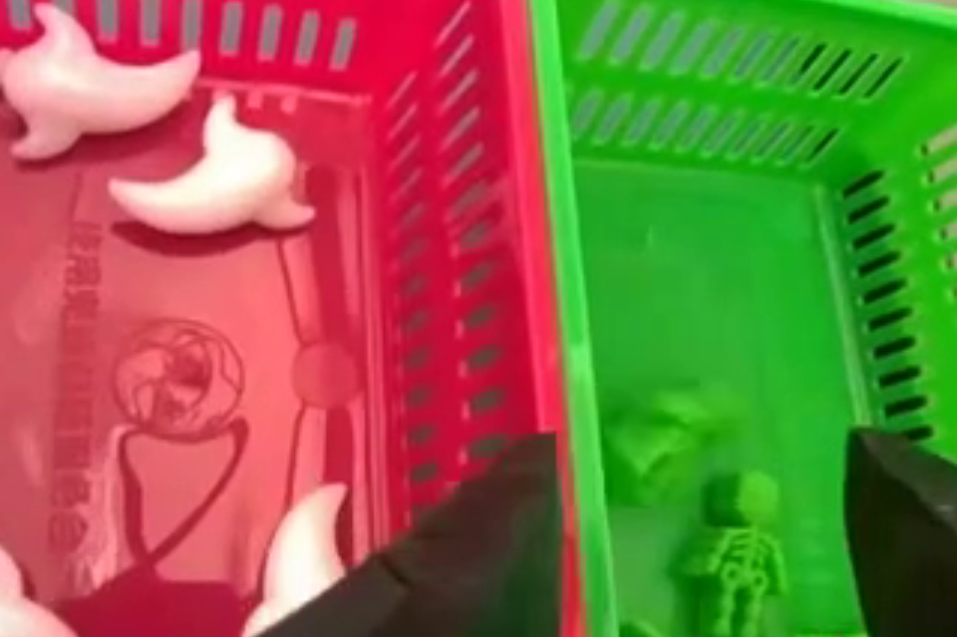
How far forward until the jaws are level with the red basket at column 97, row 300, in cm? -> Estimated 6.4 cm.
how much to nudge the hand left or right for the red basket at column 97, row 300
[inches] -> Roughly 3.8 in left for the red basket at column 97, row 300.
